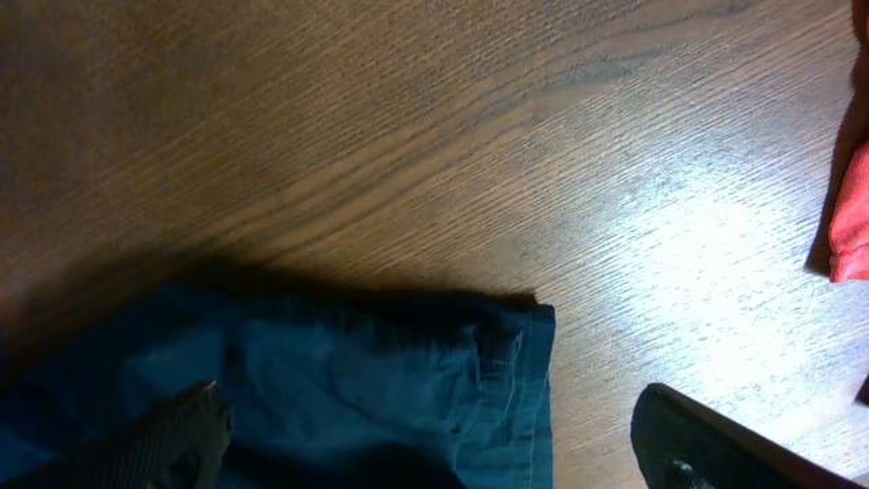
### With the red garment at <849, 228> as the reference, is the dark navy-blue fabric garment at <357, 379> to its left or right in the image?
Left

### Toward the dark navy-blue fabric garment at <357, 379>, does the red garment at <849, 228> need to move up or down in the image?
Down

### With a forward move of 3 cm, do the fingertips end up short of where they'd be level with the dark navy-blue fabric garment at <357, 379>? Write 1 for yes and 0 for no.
1

